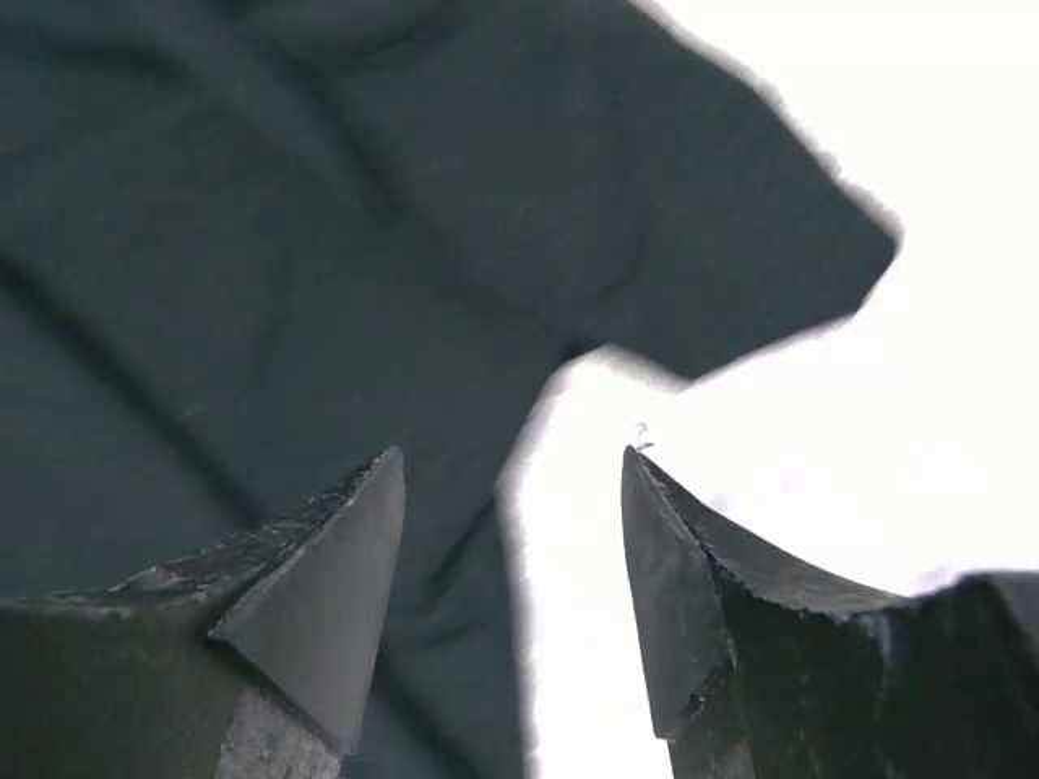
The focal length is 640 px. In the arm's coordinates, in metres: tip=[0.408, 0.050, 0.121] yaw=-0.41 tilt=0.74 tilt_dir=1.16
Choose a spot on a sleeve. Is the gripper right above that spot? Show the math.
Sleeve: at (601, 177)
Where the gripper would land: (521, 395)
Gap right in the image ≈ 0.031 m
Gap up in the image ≈ 0.083 m
Image right, in the arm's axes = (cos(yaw), sin(yaw)) = (cos(-0.41), sin(-0.41)) = (0.917, -0.399)
Image up, in the arm's axes = (-sin(yaw), cos(yaw)) = (0.399, 0.917)
Move = gap right * image right + gap up * image up = 0.031 * (0.917, -0.399) + 0.083 * (0.399, 0.917) = (0.062, 0.064) m
Target = tip + move = (0.408, 0.050) + (0.062, 0.064) = (0.470, 0.114) m
Length of the move = sqrt(0.062^2 + 0.064^2) = 0.089 m
Lined up (within 0.02 m)? 0.089 >= 0.02, so no
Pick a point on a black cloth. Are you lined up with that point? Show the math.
Black cloth: at (312, 234)
Where the gripper would land: (521, 395)
Gap right in the image ≈ -0.081 m
Gap up in the image ≈ 0.063 m
Image right, in the arm's axes = (cos(yaw), sin(yaw)) = (cos(-0.41), sin(-0.41)) = (0.917, -0.399)
Image up, in the arm's axes = (-sin(yaw), cos(yaw)) = (0.399, 0.917)
Move = gap right * image right + gap up * image up = -0.081 * (0.917, -0.399) + 0.063 * (0.399, 0.917) = (-0.049, 0.090) m
Target = tip + move = (0.408, 0.050) + (-0.049, 0.090) = (0.359, 0.140) m
Length of the move = sqrt((-0.049)^2 + 0.090^2) = 0.102 m
Lined up (within 0.02 m)? 0.102 >= 0.02, so no
